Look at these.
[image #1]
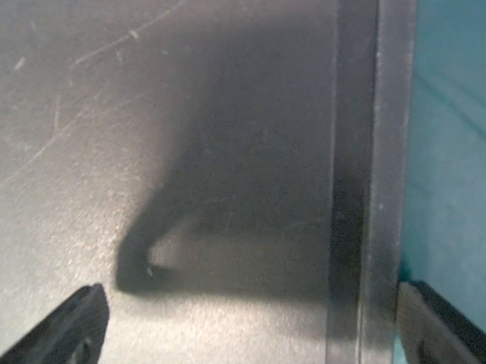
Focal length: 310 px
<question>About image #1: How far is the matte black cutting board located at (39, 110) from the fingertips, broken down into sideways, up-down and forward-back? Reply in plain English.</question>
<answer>Should be 63 mm to the left, 52 mm up and 26 mm forward.</answer>
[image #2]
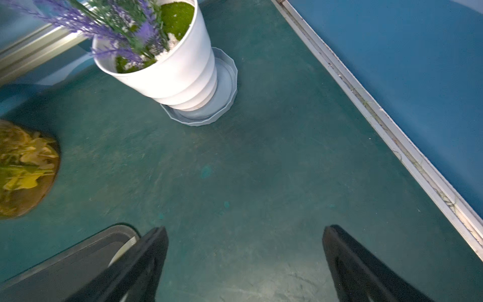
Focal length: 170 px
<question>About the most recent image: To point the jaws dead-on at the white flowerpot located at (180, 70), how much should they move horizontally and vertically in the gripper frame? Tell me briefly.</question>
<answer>About 68 mm to the left and 74 mm up.</answer>
